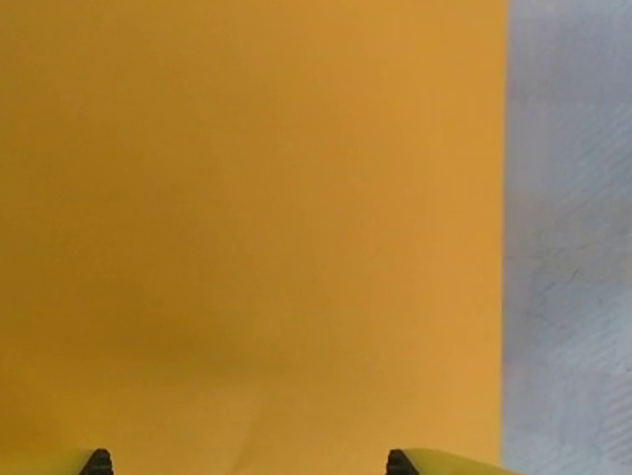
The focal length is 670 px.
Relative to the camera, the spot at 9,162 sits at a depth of 0.100 meters.
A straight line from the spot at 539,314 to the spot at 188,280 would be 0.204 meters long.
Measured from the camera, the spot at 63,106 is 0.106 meters away.
